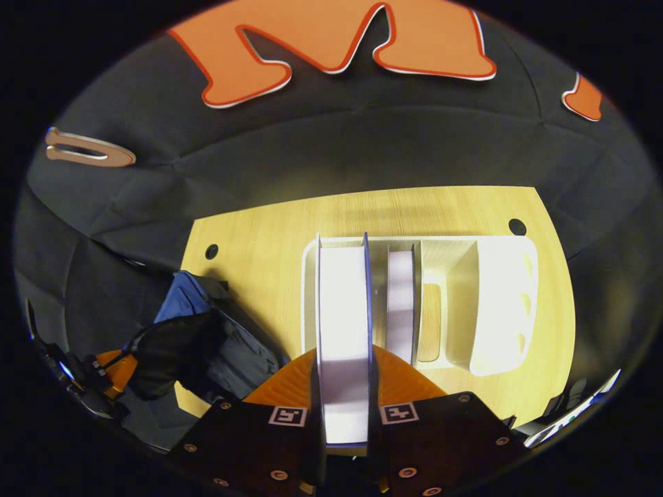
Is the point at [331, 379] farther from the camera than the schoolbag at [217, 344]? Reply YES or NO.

NO.

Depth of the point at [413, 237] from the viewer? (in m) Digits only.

0.292

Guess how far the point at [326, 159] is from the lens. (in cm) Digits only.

38.8

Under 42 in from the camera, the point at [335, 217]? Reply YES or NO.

YES.

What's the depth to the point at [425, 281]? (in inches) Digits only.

16.7

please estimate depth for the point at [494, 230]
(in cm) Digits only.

43.9

